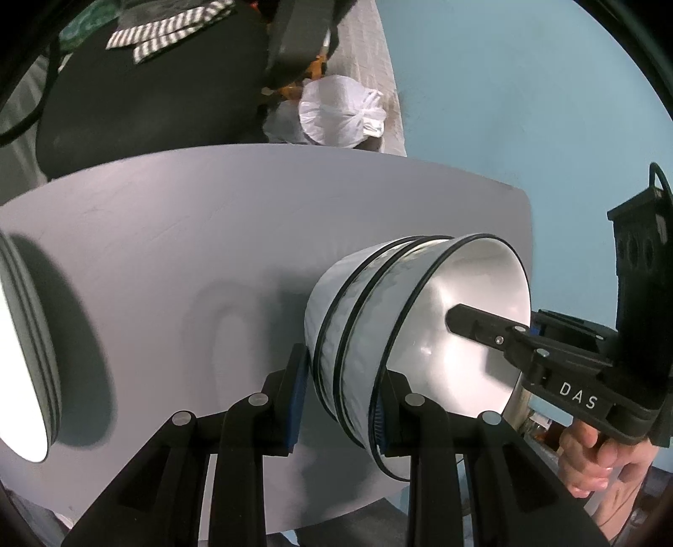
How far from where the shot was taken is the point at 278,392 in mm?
83

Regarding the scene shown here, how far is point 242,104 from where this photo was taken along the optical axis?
31.2cm

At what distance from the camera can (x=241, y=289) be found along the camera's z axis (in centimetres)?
15.0

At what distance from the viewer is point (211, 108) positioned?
0.958ft

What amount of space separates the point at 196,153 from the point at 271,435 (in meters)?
0.151

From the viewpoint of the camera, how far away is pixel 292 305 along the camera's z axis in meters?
0.165

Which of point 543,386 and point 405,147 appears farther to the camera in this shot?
point 405,147

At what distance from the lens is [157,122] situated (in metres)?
0.262

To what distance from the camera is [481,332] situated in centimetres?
12.3

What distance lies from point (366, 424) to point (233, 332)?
10.6 centimetres

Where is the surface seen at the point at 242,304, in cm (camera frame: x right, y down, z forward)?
(-5.7, 1.2, 15.2)

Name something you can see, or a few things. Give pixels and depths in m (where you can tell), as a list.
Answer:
- black chair [139,97]
- tied white bag [340,113]: 0.485 m
- striped cloth [164,30]
- bowls [378,319]: 0.084 m
- grey counter [210,235]: 0.137 m

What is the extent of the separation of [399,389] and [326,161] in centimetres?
14.2

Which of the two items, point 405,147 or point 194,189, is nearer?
point 194,189

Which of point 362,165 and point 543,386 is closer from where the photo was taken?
point 543,386

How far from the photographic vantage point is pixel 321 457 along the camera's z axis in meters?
0.196

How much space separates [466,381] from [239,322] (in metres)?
0.146

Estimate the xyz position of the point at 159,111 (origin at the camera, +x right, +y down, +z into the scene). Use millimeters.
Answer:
(-270, -265, 258)
